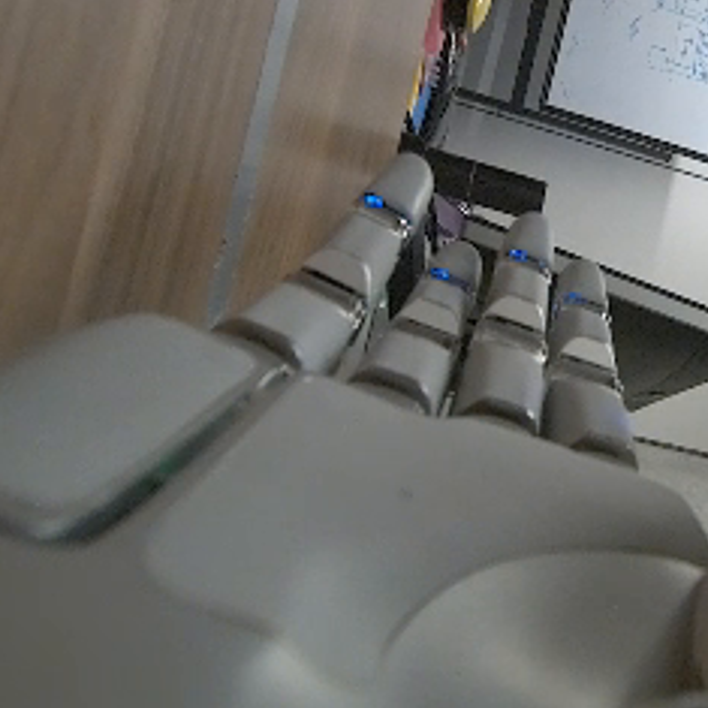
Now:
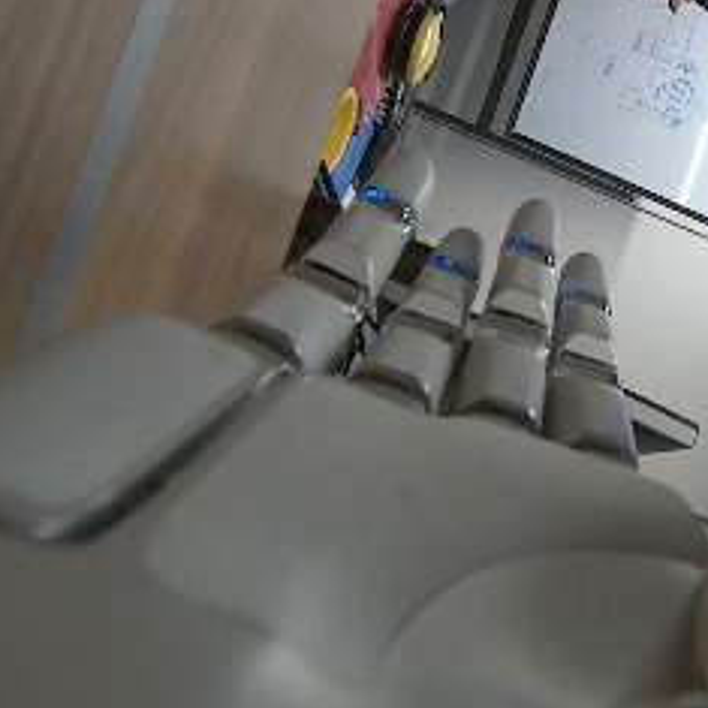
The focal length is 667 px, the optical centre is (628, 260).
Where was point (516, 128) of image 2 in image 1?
[549, 100]
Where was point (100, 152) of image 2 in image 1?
[283, 23]
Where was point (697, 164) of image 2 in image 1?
out of view
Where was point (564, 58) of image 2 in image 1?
[589, 26]
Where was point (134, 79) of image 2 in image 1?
out of view
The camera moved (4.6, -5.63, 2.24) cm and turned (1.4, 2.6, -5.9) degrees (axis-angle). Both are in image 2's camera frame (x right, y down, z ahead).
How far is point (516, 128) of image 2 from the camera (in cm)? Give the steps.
In image 1: (549, 100)
Lens distortion: small, but non-square pixels can throw off triangulation
Depth ≈ 197.0 cm
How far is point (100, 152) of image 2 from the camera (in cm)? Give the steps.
In image 1: (283, 23)
Lens distortion: small, but non-square pixels can throw off triangulation
Depth ≈ 22.8 cm
